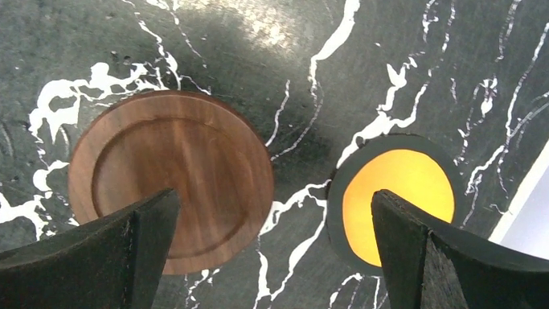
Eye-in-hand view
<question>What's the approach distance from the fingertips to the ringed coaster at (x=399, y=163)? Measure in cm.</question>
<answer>Approx. 3.2 cm.</answer>
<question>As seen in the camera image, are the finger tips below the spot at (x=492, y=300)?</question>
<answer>No.</answer>
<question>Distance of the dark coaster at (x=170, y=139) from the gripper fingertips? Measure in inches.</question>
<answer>2.0 in from the fingertips.</answer>
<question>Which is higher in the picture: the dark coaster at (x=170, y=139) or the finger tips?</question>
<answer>The dark coaster at (x=170, y=139) is higher in the picture.</answer>
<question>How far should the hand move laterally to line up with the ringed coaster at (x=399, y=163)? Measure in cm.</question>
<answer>About 6.6 cm to the right.</answer>
